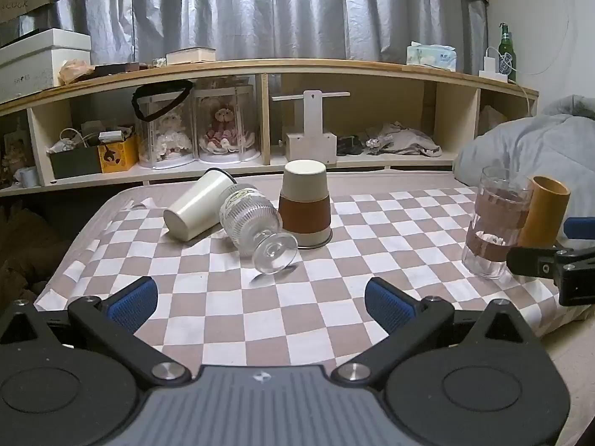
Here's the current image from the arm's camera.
What's the biggest dimension of the plain cream cup? Answer: 0.125 m
Can you see whether the plain cream cup or the long wooden shelf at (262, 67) is farther from the camera? Answer: the long wooden shelf
Is the breadth of the plain cream cup smaller than 0.1 m? Answer: yes
Which object, the checkered cloth or the brown sleeve, has more distance to the camera? Answer: the brown sleeve
Based on this photo, what's the distance between the plain cream cup at (198, 209) and the long wooden shelf? Answer: 0.473 m
